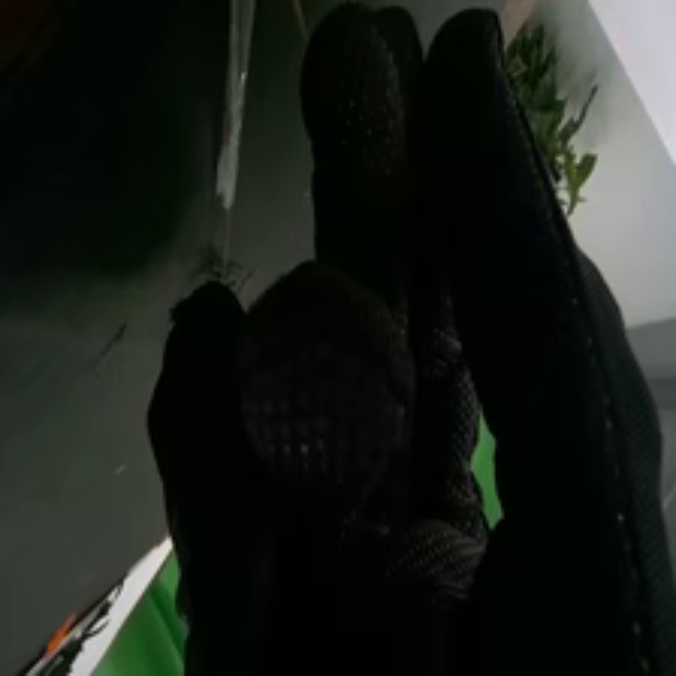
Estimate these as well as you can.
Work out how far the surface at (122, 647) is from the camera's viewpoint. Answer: Roughly 1.280 m.
